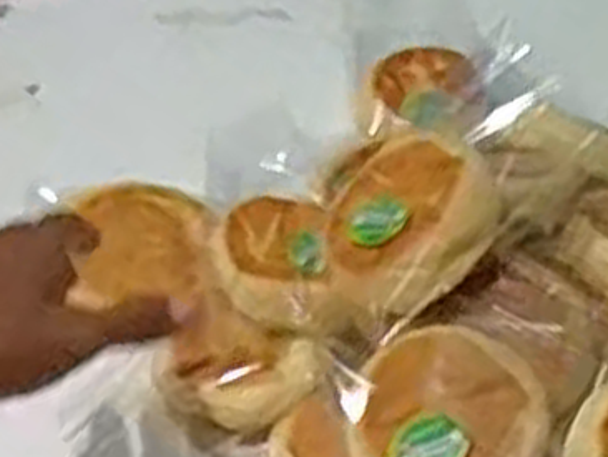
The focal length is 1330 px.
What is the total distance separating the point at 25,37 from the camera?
0.972 m

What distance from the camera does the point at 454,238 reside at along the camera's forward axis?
0.688m

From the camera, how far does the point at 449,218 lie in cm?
69.3

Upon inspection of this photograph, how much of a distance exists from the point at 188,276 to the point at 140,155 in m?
0.155

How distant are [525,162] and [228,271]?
7.06 inches

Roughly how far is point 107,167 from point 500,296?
315 mm

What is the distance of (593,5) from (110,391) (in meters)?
0.502

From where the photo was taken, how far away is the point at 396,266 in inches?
27.36

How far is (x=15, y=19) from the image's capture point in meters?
0.989

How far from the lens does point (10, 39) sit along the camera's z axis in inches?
38.12

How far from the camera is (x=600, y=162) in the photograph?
2.682ft

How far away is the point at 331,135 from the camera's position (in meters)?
0.898

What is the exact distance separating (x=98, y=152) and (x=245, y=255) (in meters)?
0.190

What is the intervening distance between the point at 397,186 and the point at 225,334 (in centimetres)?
12.5

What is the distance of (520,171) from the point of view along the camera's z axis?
753 mm

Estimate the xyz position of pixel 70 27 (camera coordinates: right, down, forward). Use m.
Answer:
(-0.173, -0.149, 0.981)

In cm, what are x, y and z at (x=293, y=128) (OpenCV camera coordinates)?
(-0.7, -6.8, 90.0)

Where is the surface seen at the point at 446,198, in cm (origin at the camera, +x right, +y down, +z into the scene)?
(7.5, -1.6, 69.9)
